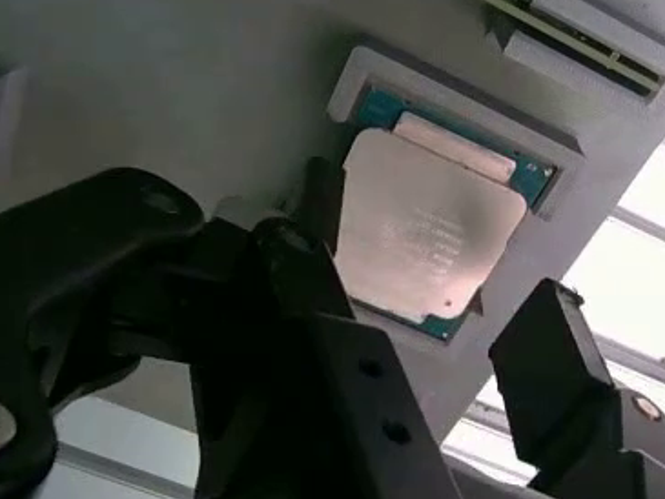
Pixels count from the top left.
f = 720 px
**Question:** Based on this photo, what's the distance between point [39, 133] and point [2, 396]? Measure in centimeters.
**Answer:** around 13.1 centimeters

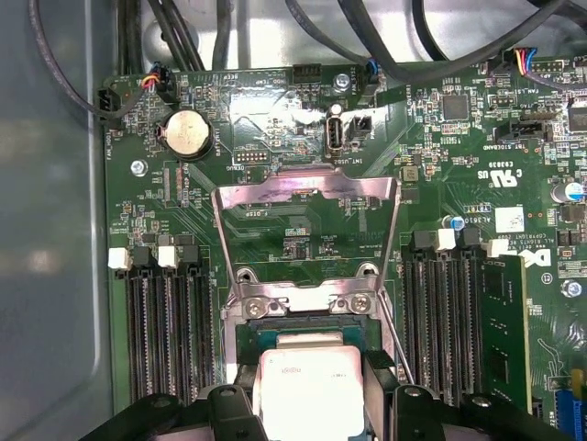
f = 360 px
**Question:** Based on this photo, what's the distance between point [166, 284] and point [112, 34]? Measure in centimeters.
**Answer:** around 13.0 centimeters

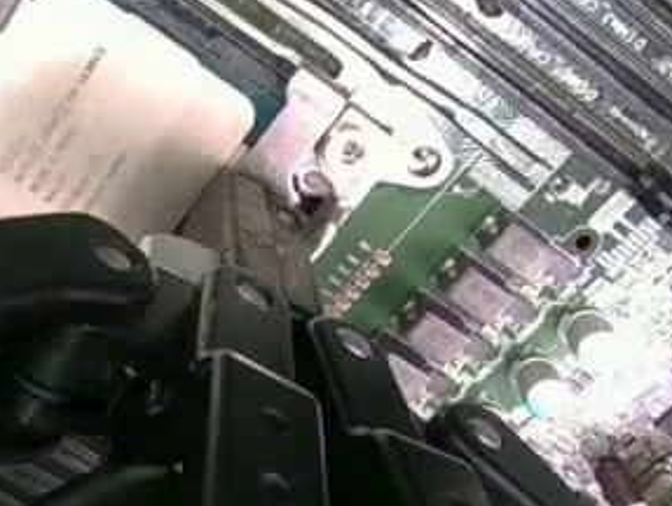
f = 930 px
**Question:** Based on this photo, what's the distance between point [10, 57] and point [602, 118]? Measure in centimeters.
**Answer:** around 9.6 centimeters

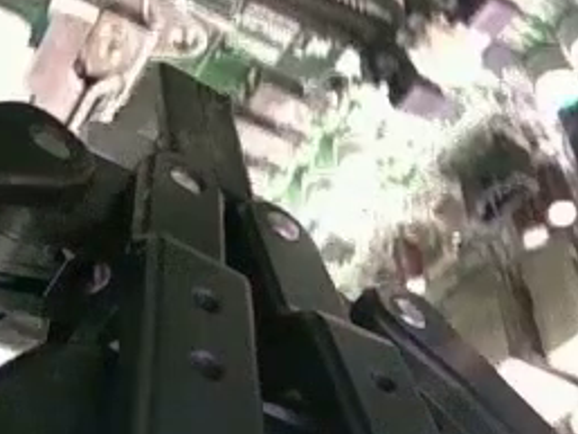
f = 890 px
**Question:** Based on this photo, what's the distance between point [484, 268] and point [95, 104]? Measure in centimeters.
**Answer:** around 10.3 centimeters

